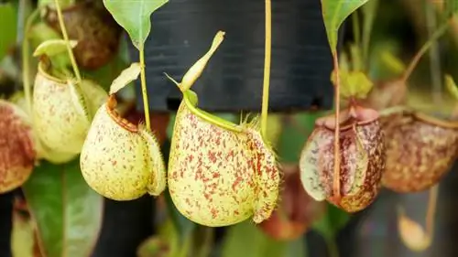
Prompt: need width of the green pitcher with red speckles near (219, 163)
Write numbers in words.
Response: five centimetres

Prompt: From the image, estimate how long the green pitcher with red speckles near (219, 163) really is. Write numbers in words.
Response: seven centimetres

Prompt: How long is the pitcher mouth near (349, 118) in actual size? Write numbers in words.
Response: three centimetres

Prompt: The pitcher mouth near (349, 118) is how far from the camera? Write numbers in words.
Response: sixty-one centimetres

Prompt: Next: overall length of the plant stem near (336, 132). Write numbers in words.
Response: seven centimetres

